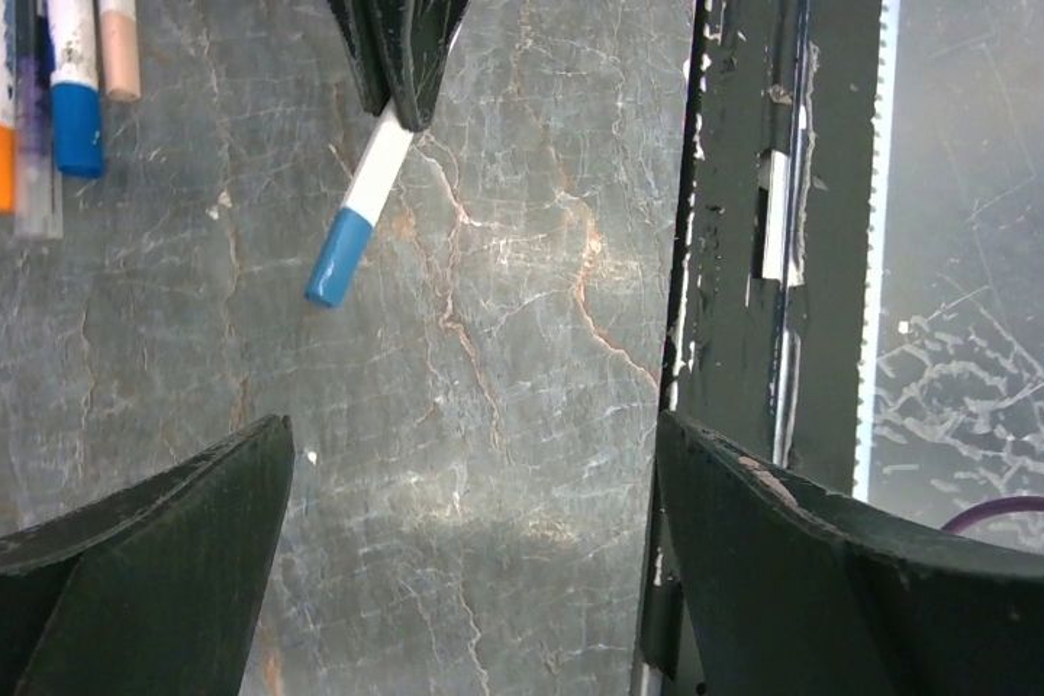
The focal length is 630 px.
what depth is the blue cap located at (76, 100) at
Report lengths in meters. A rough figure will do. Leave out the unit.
0.22
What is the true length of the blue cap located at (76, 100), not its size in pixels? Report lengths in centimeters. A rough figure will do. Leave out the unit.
3
